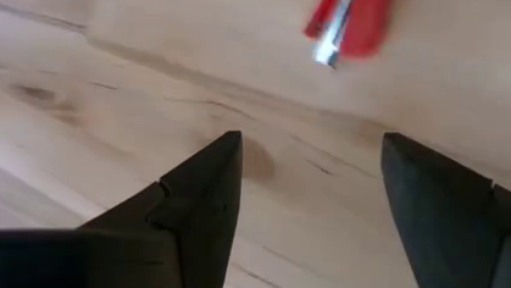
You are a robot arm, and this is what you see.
<question>hand lined up w/ the red stapler to within 0.8 inches?
Options: Yes | No</question>
<answer>No</answer>
<question>The red stapler: still ahead of the fingertips after they advance 0.9 inches in the direction they face?
Options: Yes | No</question>
<answer>Yes</answer>
